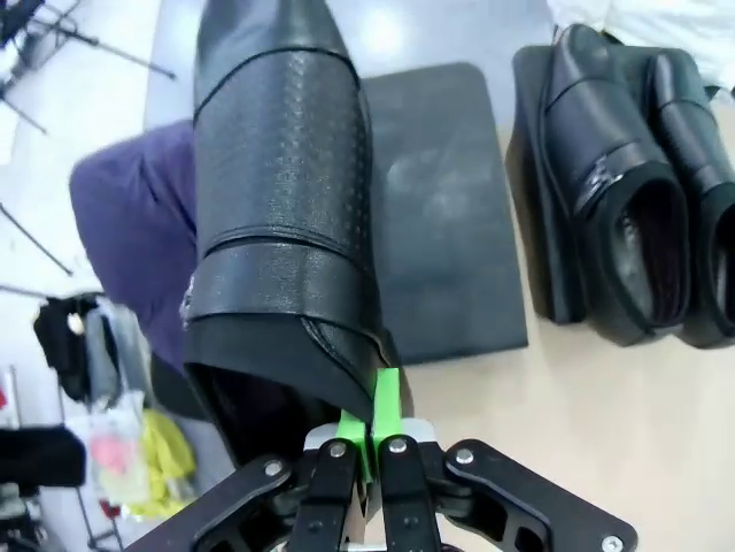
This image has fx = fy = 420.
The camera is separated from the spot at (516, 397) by 16 inches.
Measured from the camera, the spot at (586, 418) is 15 inches away.
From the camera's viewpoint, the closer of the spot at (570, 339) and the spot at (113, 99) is the spot at (570, 339).
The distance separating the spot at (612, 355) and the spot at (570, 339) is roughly 2 inches.
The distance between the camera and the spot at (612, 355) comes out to 15 inches.
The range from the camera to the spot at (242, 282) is 4 inches.
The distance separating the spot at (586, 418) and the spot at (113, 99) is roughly 90 inches.
